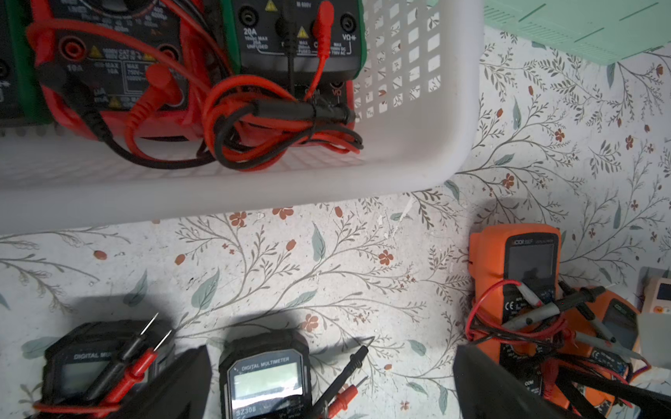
Between the surface at (242, 180) and the surface at (260, 89), what's the distance (cm)? Answer: 5.3
Between the surface at (120, 34) and the surface at (37, 340), what's the distance (cm)? Answer: 19.0
Between the surface at (467, 409) and the surface at (528, 175), what's the distance (cm)? Answer: 28.4
how much farther is the surface at (528, 175) compared to the surface at (120, 34)
Use cm. Answer: 17.2
